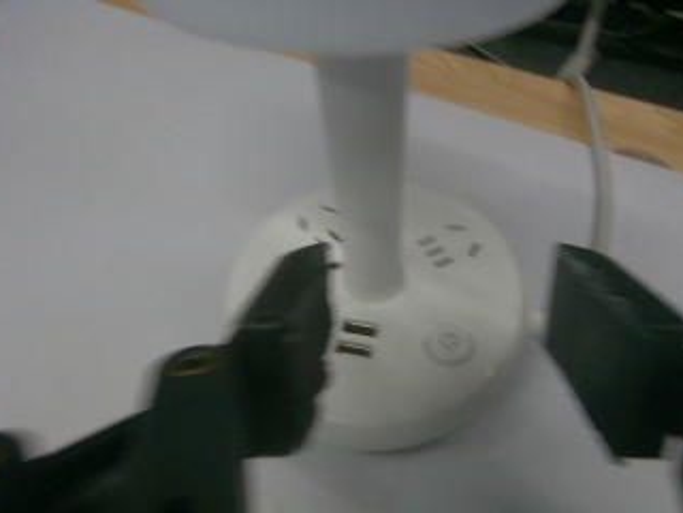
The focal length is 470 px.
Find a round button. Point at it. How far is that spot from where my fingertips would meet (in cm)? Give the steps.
Where the fingertips would meet: pixel (430, 283), depth ≈ 11.2 cm
Round button: pixel (449, 345), depth ≈ 16.2 cm
Forward = object depth - fingertip depth = 16.2 - 11.2 = 5.0 cm
Right of the fingertips ≈ 1.0 cm
Down from the fingertips ≈ 2.5 cm
Straight-line distance = √(forward² + right² + down²) = √(5.0² + 1.0² + 2.5²) = 5.7 cm
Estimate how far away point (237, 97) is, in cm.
31.1
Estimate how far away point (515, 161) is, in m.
0.271
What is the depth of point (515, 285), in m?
0.179
